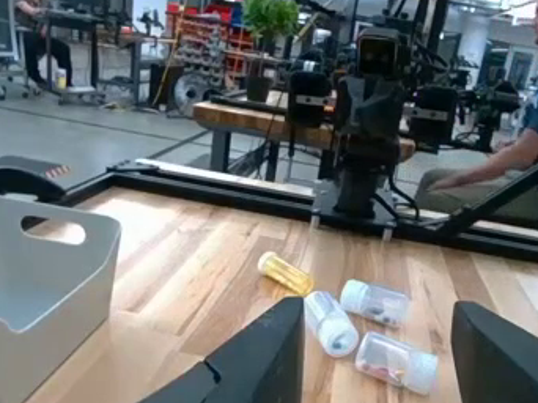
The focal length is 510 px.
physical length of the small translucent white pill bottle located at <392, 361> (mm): 66
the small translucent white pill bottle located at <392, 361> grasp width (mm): 35
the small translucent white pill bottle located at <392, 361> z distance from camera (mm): 423
